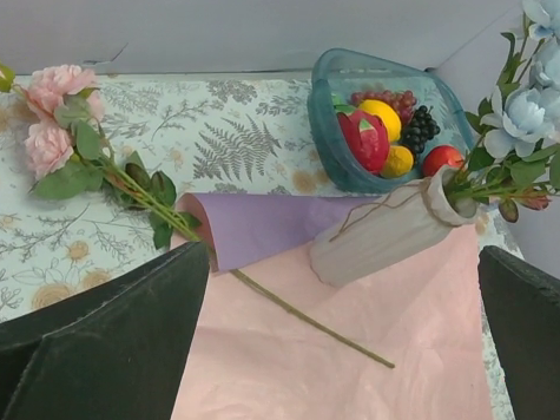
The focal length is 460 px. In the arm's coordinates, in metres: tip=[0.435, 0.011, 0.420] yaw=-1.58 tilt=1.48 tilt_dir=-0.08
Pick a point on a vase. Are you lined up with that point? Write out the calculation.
Vase: pixel (387, 229)
Going straight down, the gripper lands at: (80, 407)
Error right in the image ≈ 0.243 m
Error up in the image ≈ 0.199 m
Image right, in the arm's axes = (cos(yaw), sin(yaw)) = (cos(-1.58), sin(-1.58)) = (-0.009, -1.000)
Image up, in the arm's axes = (-sin(yaw), cos(yaw)) = (1.000, -0.009)
Move = error right × image right + error up × image up = 0.243 × (-0.009, -1.000) + 0.199 × (1.000, -0.009) = (0.197, -0.245) m
Goal = tip + move = (0.435, 0.011) + (0.197, -0.245) = (0.632, -0.234) m
Length of the move = √(0.197² + (-0.245)²) = 0.314 m
Lined up (within 0.02 m)? 0.314 ≥ 0.02, so no
